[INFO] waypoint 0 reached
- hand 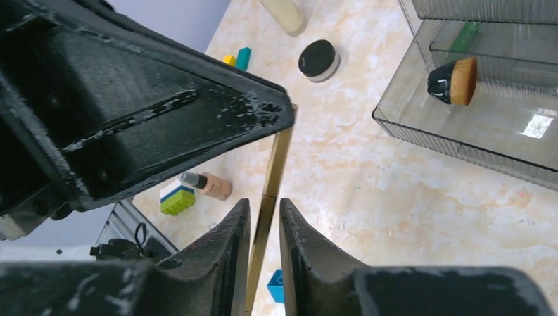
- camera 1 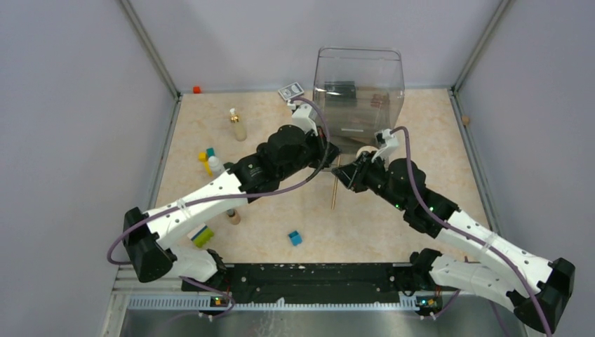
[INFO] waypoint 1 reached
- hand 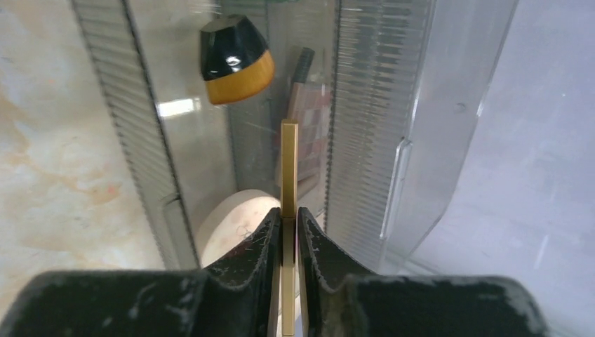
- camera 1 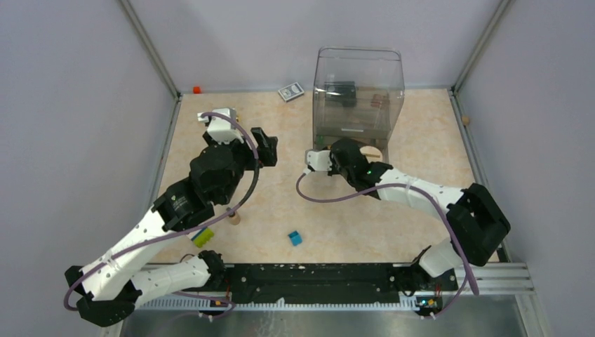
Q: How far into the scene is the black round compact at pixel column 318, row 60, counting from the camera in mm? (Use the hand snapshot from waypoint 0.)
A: 478
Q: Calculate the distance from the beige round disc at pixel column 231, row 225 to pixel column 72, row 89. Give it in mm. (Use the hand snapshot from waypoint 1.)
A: 125
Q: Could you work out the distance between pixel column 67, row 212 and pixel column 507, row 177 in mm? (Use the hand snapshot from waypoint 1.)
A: 573
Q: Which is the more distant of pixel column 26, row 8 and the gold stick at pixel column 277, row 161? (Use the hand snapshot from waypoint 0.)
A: gold stick at pixel column 277, row 161
